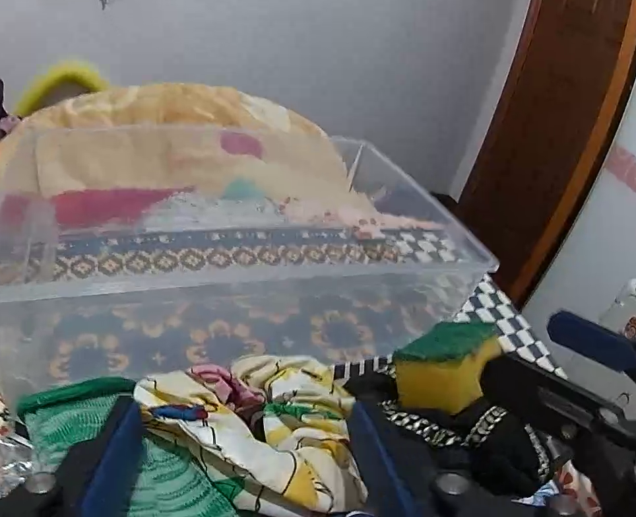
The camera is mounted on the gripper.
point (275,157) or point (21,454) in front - Point (21,454)
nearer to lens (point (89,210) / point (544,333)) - Point (89,210)
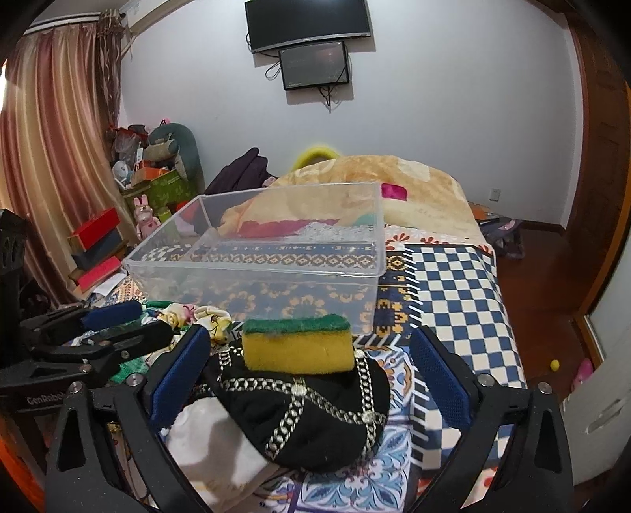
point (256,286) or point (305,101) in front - Point (256,286)
